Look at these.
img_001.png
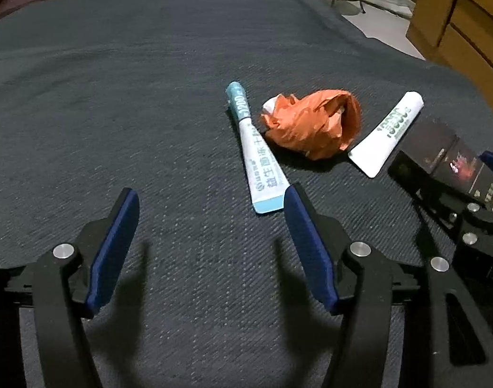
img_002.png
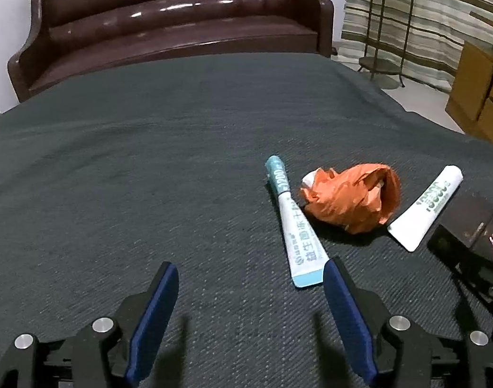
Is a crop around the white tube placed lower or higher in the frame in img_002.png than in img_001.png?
lower
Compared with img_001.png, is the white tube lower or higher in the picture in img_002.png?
lower
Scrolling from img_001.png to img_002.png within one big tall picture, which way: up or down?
up
